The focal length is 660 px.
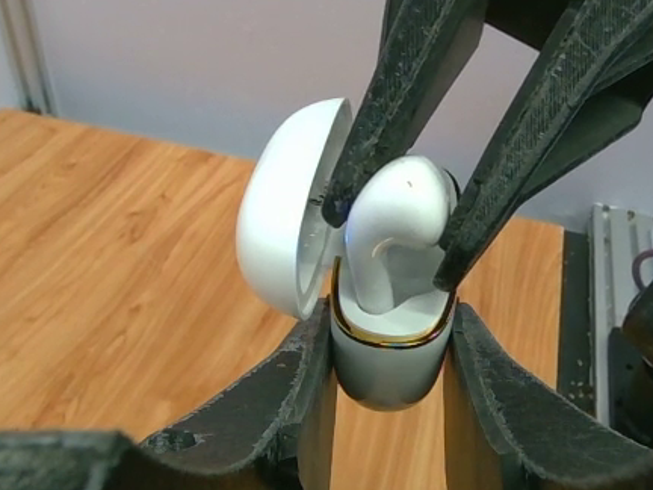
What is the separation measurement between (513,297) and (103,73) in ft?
1.906

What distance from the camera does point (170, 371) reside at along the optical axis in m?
0.541

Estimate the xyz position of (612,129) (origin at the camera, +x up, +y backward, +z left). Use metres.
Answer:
(0.026, -0.139, -0.064)

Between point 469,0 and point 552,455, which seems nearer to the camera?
point 552,455

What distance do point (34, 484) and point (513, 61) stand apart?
0.709 metres

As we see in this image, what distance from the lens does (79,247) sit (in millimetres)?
656

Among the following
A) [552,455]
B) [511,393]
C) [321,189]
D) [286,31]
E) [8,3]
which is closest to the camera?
[552,455]

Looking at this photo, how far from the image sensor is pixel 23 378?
532 mm

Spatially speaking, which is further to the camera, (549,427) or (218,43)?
(218,43)

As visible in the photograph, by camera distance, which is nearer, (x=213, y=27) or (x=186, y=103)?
(x=213, y=27)

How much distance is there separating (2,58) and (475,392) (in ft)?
2.939

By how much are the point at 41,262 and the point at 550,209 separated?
55.3 cm

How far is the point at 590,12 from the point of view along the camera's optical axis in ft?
0.307

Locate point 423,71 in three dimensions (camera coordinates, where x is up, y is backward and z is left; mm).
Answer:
(27, -102, -16)

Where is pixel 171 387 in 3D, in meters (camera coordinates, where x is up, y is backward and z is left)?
(-0.112, -0.529, 0.119)

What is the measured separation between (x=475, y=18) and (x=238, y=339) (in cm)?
47.7

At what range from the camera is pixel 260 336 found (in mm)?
573

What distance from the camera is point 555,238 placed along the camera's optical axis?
69.3 centimetres

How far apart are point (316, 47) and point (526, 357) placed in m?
0.414

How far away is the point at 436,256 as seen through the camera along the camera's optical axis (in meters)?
0.108

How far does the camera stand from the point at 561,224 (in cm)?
77.0

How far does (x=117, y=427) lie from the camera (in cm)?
50.0

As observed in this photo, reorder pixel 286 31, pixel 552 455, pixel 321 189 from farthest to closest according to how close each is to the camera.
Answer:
pixel 286 31, pixel 321 189, pixel 552 455
